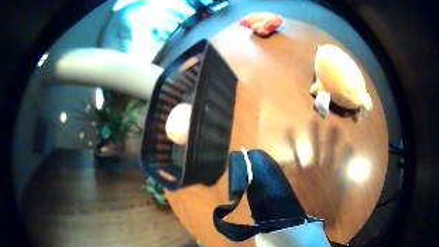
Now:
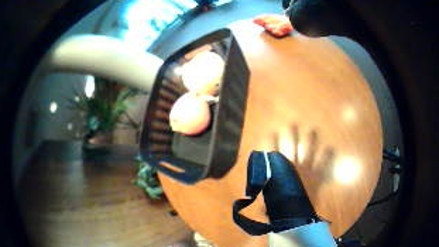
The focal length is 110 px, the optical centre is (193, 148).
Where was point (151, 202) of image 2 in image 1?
[159, 208]
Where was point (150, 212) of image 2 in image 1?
[158, 217]
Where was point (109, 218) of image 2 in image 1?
[118, 222]
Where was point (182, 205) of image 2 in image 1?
[182, 211]
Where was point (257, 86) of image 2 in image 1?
[245, 90]
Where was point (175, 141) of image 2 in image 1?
[174, 151]
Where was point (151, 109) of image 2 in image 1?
[150, 120]
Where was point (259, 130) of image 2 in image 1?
[247, 135]
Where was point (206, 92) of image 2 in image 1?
hidden
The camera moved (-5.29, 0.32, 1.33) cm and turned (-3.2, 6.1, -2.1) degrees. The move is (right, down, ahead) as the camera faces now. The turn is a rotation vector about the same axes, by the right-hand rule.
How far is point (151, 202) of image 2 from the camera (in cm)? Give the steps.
In image 1: (159, 208)
Lens distortion: too large to triangulate
Depth by eye ≈ 101.5 cm
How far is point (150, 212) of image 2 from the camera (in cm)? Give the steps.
In image 1: (158, 217)
Lens distortion: too large to triangulate
Depth by eye ≈ 87.4 cm
